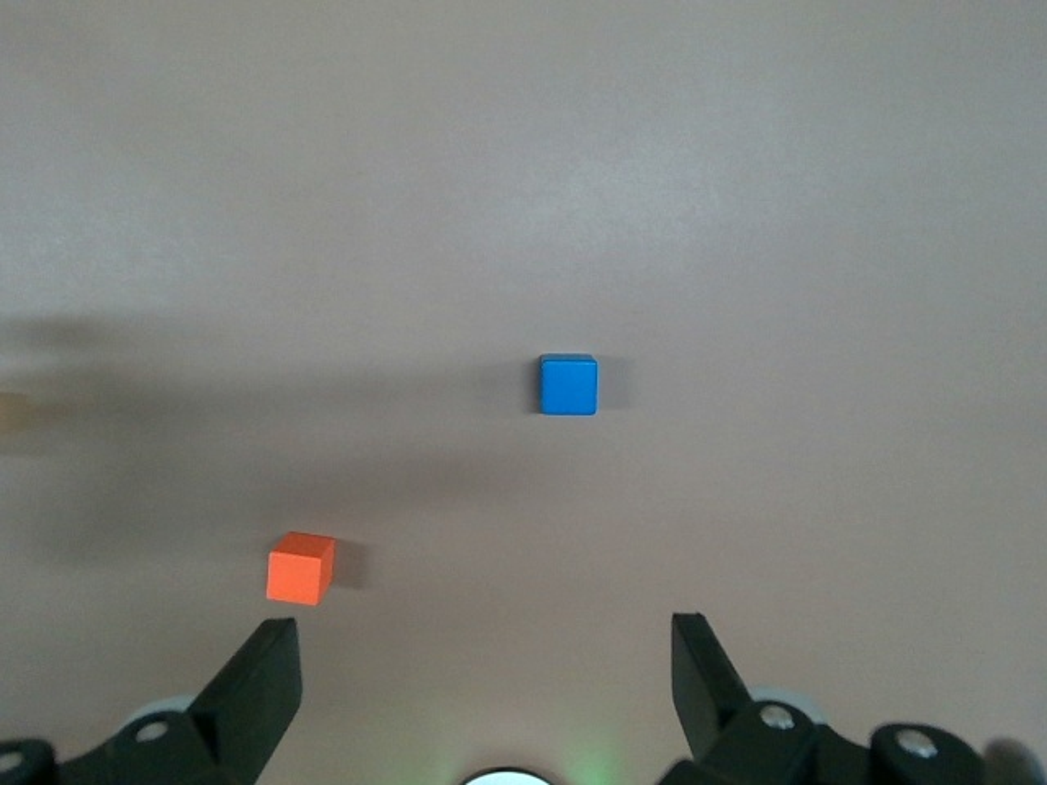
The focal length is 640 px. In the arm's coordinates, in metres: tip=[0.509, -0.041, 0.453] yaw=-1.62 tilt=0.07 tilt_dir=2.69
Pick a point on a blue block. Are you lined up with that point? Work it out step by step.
Blue block: pixel (568, 375)
Where the gripper would land: (523, 373)
Gap right in the picture ≈ 0.040 m
Gap up in the picture ≈ 0.005 m
Picture right, in the arm's axes = (cos(yaw), sin(yaw)) = (cos(-1.62), sin(-1.62)) = (-0.049, -0.999)
Picture up, in the arm's axes = (-sin(yaw), cos(yaw)) = (0.999, -0.049)
Move = gap right × picture right + gap up × picture up = 0.040 × (-0.049, -0.999) + 0.005 × (0.999, -0.049) = (0.003, -0.040) m
Goal = tip + move = (0.509, -0.041) + (0.003, -0.040) = (0.512, -0.081) m
Distance to move = √(0.003² + (-0.040)²) = 0.040 m
Lined up (within 0.02 m)? 0.040 ≥ 0.02, so no
